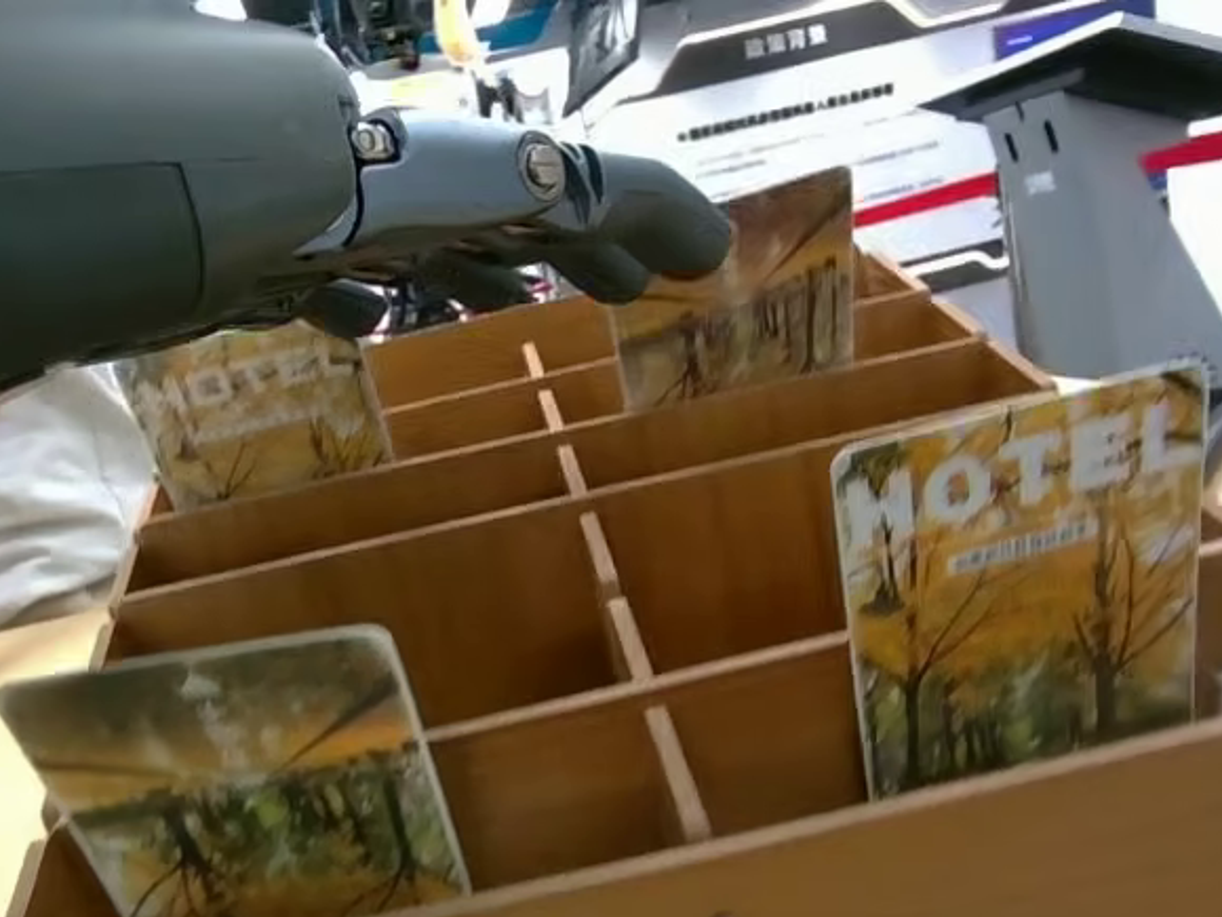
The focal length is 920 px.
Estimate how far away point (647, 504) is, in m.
0.189
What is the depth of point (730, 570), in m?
0.194
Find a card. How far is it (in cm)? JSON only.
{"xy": [230, 759], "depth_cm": 12.2}
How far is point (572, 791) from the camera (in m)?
0.148
